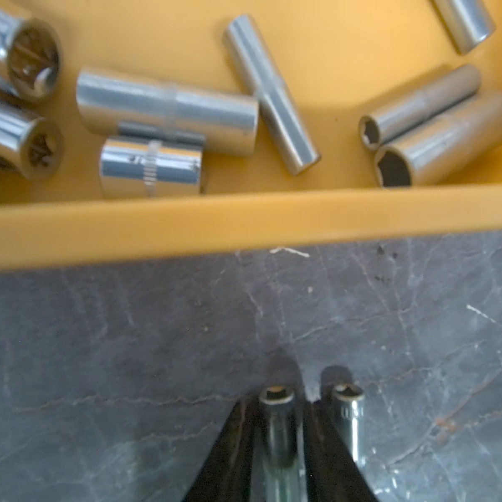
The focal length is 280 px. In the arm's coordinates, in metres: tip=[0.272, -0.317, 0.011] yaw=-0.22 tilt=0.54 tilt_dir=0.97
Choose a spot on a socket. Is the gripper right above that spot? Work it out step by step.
Socket: pixel (278, 427)
Going straight down, the gripper lands at: (277, 412)
Offset right in the image ≈ 0.000 m
Offset up in the image ≈ -0.003 m
Image right, in the arm's axes = (cos(yaw), sin(yaw)) = (cos(-0.22), sin(-0.22)) = (0.976, -0.218)
Image up, in the arm's axes = (-sin(yaw), cos(yaw)) = (0.218, 0.976)
Move = offset right × image right + offset up × image up = 0.000 × (0.976, -0.218) + (-0.003) × (0.218, 0.976) = (-0.001, -0.003) m
New position = tip + move = (0.272, -0.317) + (-0.001, -0.003) = (0.271, -0.320) m
Length of the move = √((-0.001)² + (-0.003)²) = 0.003 m
Lined up (within 0.02 m)? 0.003 < 0.02, so yes
